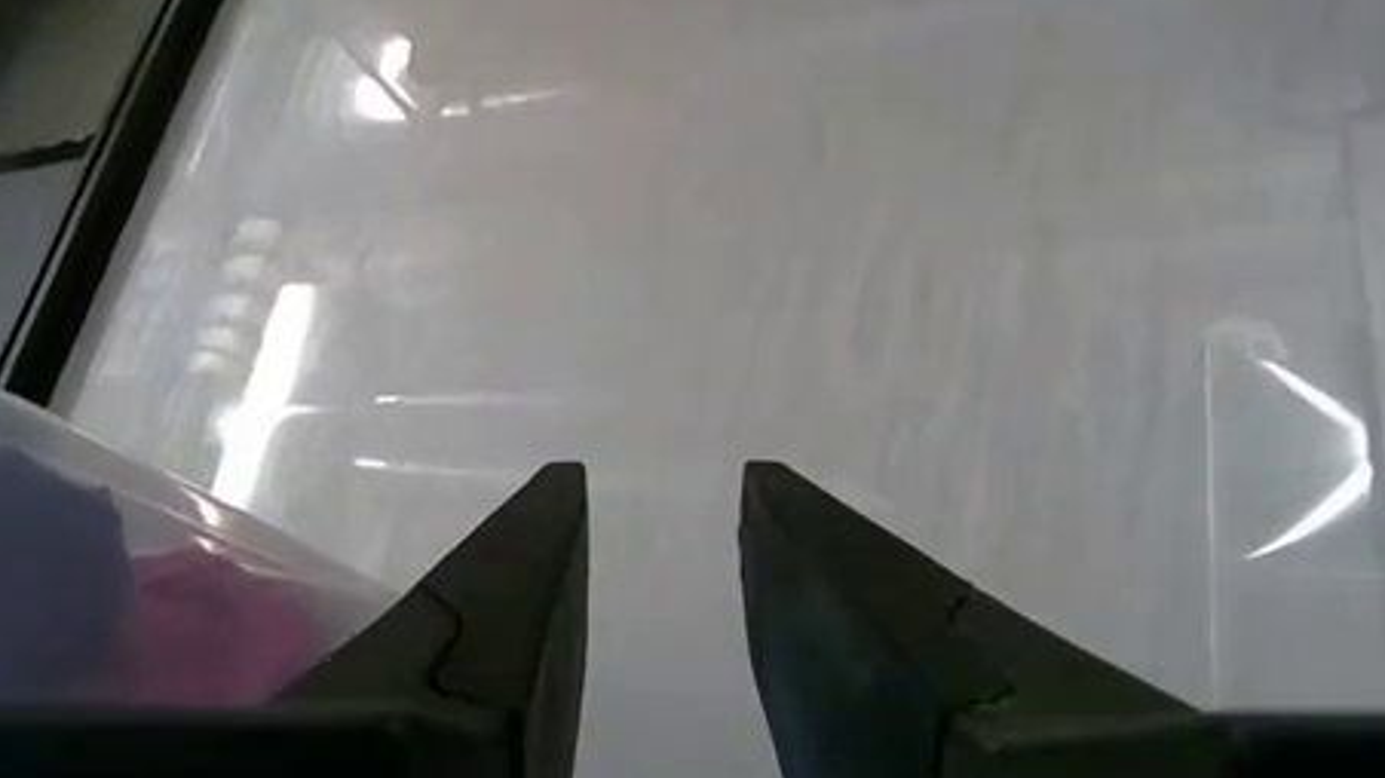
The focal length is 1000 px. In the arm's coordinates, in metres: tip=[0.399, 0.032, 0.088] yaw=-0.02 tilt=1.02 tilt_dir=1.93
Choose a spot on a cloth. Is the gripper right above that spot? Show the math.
Cloth: pixel (219, 638)
Spot straight below the gripper: (920, 689)
Gap right in the image: about -0.129 m
Gap up in the image: about 0.016 m
Image right, in the arm's axes = (cos(yaw), sin(yaw)) = (cos(-0.02), sin(-0.02)) = (1.000, -0.020)
Image up, in the arm's axes = (-sin(yaw), cos(yaw)) = (0.020, 1.000)
Move = gap right * image right + gap up * image up = -0.129 * (1.000, -0.020) + 0.016 * (0.020, 1.000) = (-0.129, 0.019) m
Target = tip + move = (0.399, 0.032) + (-0.129, 0.019) = (0.270, 0.051) m
Length of the move = sqrt((-0.129)^2 + 0.019^2) = 0.130 m
Lined up (within 0.02 m)? 0.130 >= 0.02, so no
